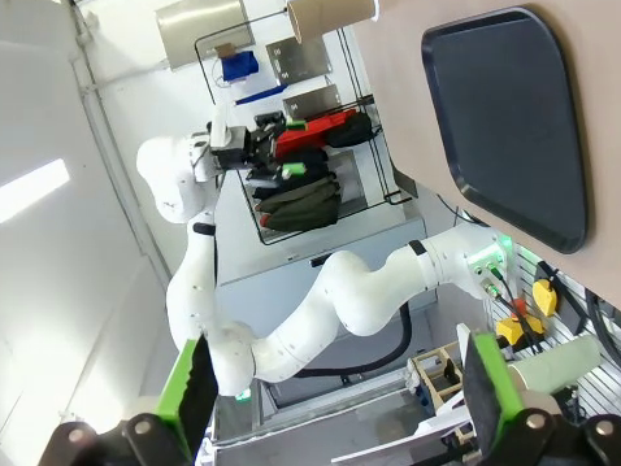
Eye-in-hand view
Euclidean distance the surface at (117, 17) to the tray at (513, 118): 4.55 m
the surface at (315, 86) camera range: 4.08 m
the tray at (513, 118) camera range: 0.55 m
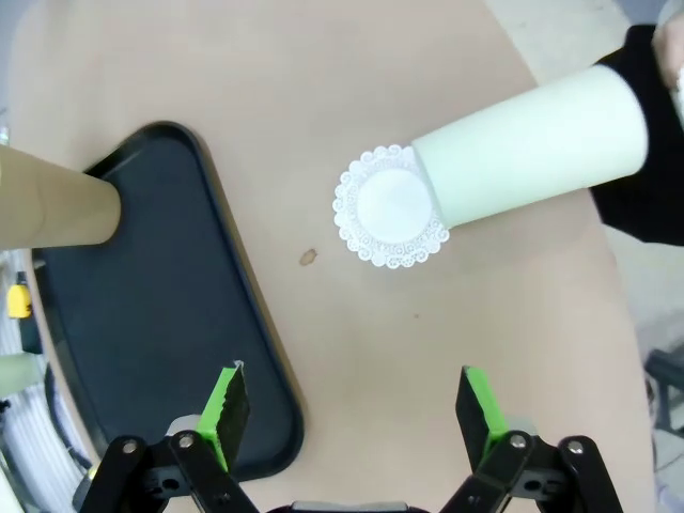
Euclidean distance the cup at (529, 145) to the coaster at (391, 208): 0.12 m
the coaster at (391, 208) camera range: 0.30 m
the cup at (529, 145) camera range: 0.21 m
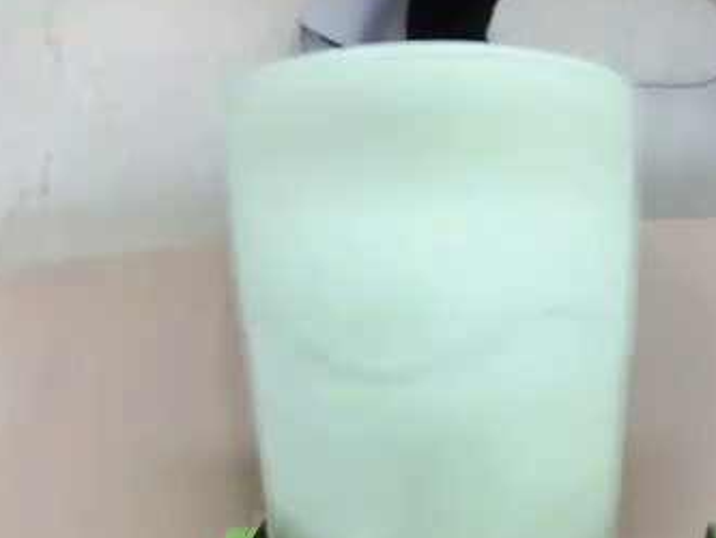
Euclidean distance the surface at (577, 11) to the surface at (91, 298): 1.04 m
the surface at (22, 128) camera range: 1.28 m
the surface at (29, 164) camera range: 1.27 m
